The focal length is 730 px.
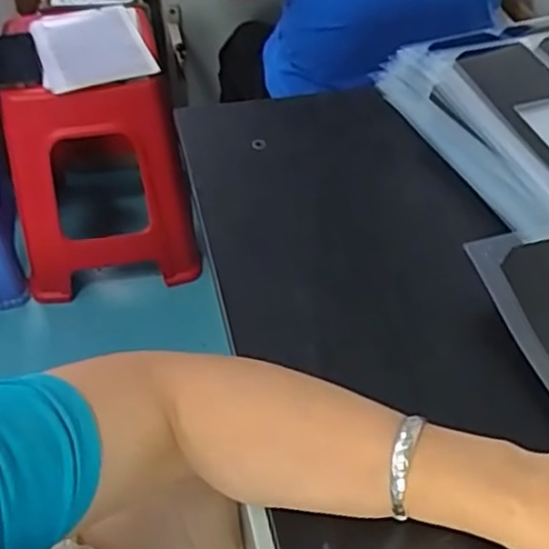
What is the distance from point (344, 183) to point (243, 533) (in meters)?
0.292

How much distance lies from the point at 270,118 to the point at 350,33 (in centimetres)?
30.8

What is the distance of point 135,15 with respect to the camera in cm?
135.8

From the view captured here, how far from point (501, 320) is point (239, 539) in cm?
25.6

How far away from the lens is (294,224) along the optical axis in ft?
1.927

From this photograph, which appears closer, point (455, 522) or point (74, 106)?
point (455, 522)

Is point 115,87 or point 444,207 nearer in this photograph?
point 444,207

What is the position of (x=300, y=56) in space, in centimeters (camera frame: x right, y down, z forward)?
(3.5, -29.6, 100.1)

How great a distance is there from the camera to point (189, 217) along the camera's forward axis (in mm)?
1427

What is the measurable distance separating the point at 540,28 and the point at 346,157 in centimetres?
28.6

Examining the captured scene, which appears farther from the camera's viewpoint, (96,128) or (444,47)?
(96,128)

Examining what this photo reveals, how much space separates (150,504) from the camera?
1.635 feet

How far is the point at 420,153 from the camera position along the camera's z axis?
654mm

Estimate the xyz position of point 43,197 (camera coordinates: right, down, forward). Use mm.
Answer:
(-435, -144, 1364)

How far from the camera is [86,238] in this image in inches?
57.27

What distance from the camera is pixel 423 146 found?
25.86 inches

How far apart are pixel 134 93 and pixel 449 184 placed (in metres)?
0.755

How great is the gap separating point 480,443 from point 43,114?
1.040m

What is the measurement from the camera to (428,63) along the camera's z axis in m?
0.709

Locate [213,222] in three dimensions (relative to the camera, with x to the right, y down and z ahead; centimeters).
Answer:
(-5.1, -4.3, 60.2)

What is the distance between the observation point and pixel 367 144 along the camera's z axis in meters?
0.649

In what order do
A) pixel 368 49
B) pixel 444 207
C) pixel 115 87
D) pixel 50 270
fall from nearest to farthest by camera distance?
pixel 444 207, pixel 368 49, pixel 115 87, pixel 50 270

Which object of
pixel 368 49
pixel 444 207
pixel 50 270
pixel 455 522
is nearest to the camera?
pixel 455 522
